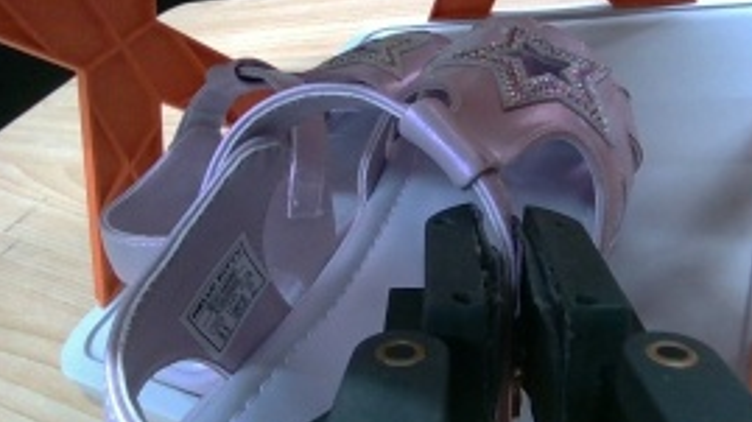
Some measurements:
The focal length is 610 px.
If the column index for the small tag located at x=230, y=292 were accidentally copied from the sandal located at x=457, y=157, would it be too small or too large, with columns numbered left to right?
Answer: Too large.
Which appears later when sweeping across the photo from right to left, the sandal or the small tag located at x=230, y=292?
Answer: The small tag.
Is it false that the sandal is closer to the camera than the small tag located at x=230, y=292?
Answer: No.
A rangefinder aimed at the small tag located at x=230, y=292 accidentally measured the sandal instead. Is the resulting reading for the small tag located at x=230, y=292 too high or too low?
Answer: Too low.
